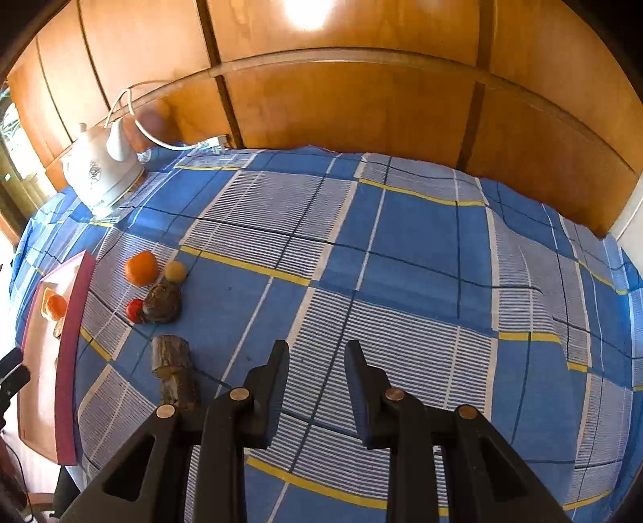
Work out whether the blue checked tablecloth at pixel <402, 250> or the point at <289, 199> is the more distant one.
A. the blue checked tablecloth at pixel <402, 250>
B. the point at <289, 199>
B.

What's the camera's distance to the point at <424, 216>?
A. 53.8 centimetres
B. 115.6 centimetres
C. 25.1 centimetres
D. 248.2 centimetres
C.

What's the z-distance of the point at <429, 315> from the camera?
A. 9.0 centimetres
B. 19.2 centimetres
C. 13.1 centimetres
B.

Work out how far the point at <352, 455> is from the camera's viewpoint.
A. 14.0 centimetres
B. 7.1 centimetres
A.

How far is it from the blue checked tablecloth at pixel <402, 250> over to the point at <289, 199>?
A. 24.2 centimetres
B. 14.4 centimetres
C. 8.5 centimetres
B.

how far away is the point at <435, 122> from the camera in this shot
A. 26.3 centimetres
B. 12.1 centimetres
A.

